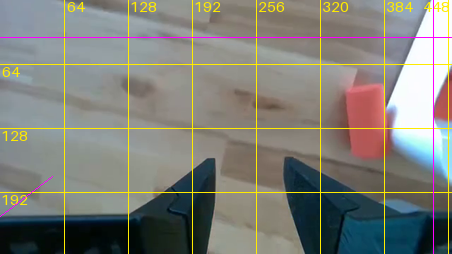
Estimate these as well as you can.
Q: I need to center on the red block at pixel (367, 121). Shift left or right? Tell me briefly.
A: Should be right.
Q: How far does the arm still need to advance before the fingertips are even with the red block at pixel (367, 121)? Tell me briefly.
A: Something like 3.4 in.
